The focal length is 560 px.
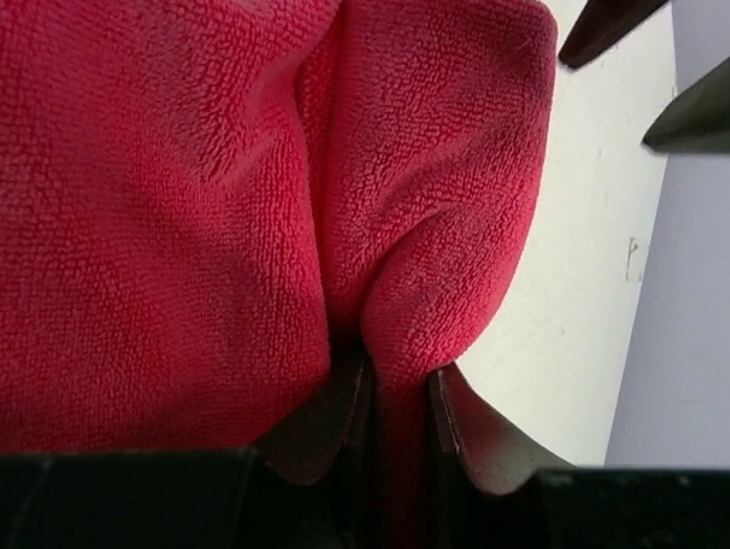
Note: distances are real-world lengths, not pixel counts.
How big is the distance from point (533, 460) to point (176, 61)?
8.7cm

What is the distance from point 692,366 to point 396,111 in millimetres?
589

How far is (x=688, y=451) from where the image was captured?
55.0 cm

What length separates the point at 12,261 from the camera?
0.088 meters

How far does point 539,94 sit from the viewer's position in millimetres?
131

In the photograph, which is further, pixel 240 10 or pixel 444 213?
pixel 444 213

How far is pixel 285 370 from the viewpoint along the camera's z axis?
0.398 feet

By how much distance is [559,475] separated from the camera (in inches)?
1.27

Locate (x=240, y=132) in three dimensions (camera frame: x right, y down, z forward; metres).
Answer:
(-0.024, -0.027, 0.109)

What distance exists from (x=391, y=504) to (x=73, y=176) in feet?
0.296

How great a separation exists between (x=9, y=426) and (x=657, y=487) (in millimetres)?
98

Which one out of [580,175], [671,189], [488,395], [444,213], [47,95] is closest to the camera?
[47,95]

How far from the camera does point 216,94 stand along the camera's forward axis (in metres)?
0.104

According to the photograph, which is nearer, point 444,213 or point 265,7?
point 265,7

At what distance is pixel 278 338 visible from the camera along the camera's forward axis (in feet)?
0.394

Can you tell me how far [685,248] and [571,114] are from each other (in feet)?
1.308

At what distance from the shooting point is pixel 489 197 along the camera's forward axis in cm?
12.9

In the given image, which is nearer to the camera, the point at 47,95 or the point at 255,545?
the point at 255,545

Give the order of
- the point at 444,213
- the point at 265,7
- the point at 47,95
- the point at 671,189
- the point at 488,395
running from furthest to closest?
the point at 671,189, the point at 488,395, the point at 444,213, the point at 265,7, the point at 47,95

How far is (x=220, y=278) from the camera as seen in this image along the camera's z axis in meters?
0.115

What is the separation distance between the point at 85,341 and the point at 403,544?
0.078 m

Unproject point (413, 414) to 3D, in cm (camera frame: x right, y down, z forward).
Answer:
(1.1, 3.2, 12.4)

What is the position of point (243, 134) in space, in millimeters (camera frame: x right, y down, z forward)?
(-23, -27, 110)
